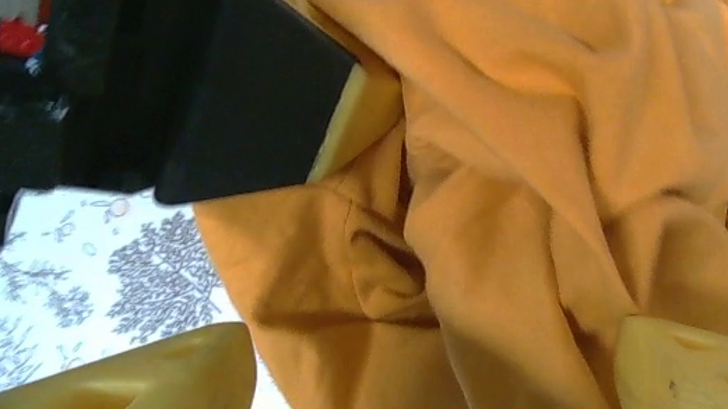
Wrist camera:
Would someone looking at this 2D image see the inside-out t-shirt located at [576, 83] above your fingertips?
Yep

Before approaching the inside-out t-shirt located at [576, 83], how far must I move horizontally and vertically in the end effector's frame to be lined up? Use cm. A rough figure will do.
3 right, 3 up

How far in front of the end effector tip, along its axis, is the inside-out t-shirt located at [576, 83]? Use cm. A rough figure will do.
5

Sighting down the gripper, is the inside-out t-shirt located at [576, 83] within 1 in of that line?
Nope

